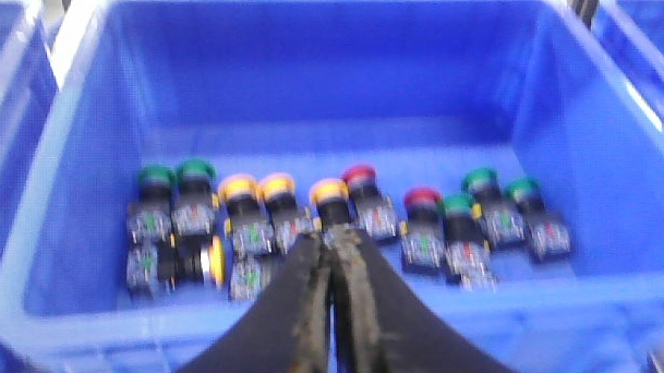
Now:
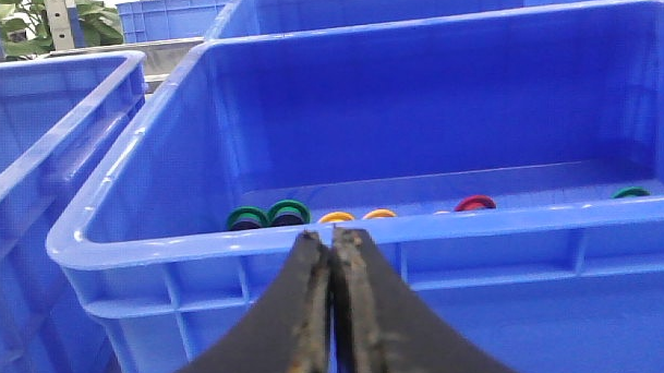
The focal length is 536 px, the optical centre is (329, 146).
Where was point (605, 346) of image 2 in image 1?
hidden
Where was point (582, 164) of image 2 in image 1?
[456, 122]
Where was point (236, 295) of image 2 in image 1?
[155, 346]
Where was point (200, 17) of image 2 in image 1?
out of view
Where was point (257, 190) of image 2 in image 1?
[164, 128]
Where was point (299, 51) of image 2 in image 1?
[209, 13]
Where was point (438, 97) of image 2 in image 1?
[341, 62]
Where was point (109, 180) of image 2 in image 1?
[35, 231]
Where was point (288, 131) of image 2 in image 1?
[196, 81]
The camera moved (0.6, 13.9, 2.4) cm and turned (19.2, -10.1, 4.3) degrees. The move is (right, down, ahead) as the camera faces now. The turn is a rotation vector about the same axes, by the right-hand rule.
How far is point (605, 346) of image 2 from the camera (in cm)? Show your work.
Same point in image 1: hidden, so can't triangulate
Estimated depth ≈ 24.0 cm
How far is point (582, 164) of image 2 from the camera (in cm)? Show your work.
Same point in image 1: (456, 122)
Lens distortion: small
Without the rotation = (456, 122) rotated by (-19.2, 10.1, -4.3) degrees = (574, 296)
Parallax in y = 296 − 164 = 132 px
Pixels from centre = 296 − 146 = 150 px
Depth = (focal length × move down − pixels from centre × move ahead) / parallax = (536 × 13.9 − 150 × 2.4) / 132 = (7450.4 − 360) / 132 = 7090.4 / 132 = 53.7 cm
